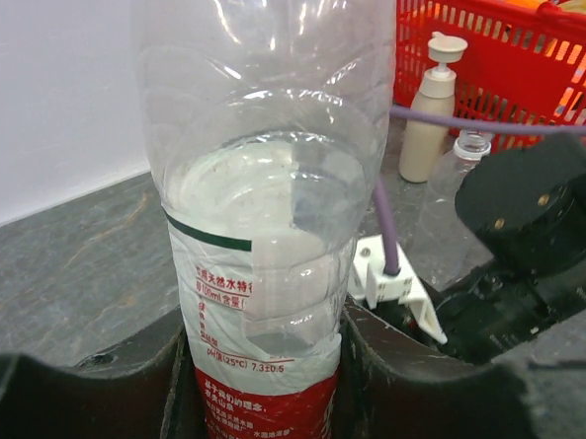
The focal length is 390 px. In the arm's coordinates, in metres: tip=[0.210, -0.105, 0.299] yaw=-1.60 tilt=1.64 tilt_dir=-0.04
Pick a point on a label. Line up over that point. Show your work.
Label: at (268, 404)
Where the gripper would land: below the picture
Gap right in the picture ≈ 0.003 m
Gap up in the picture ≈ -0.057 m, ignoring height (the point only appears above the landing spot because of the viewpoint)
Picture right, in the arm's axes = (cos(yaw), sin(yaw)) = (cos(-1.60), sin(-1.60)) = (-0.029, -1.000)
Picture up, in the arm's axes = (-sin(yaw), cos(yaw)) = (1.000, -0.029)
Move = gap right × picture right + gap up × picture up = 0.003 × (-0.029, -1.000) + (-0.057) × (1.000, -0.029) = (-0.057, -0.001) m
Target = tip + move = (0.210, -0.105) + (-0.057, -0.001) = (0.153, -0.106) m
Distance to move = √((-0.057)² + (-0.001)²) = 0.057 m
Lined up already (within 0.02 m)? 0.057 ≥ 0.02, so no
